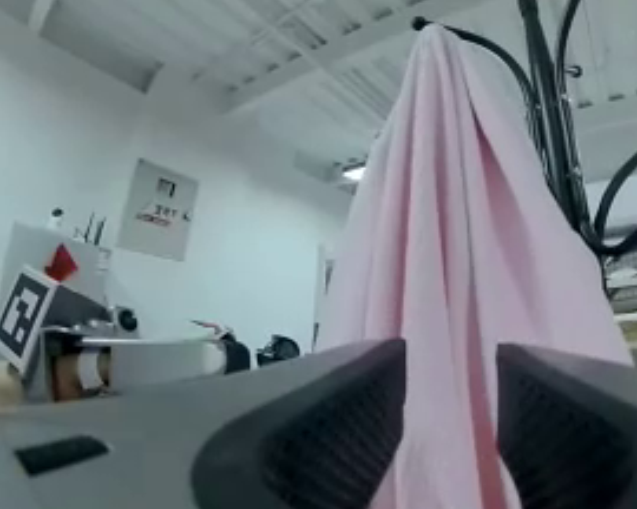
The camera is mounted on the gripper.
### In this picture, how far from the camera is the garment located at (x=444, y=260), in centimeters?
17.0 centimeters.

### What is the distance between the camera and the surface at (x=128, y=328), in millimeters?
300 millimeters.

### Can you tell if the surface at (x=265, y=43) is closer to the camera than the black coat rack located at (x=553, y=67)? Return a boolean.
False

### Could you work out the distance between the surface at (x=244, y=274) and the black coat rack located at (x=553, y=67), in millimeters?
2879 millimeters.

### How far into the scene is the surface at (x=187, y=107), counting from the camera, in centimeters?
264.8 centimeters.

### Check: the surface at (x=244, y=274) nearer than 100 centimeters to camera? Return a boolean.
False

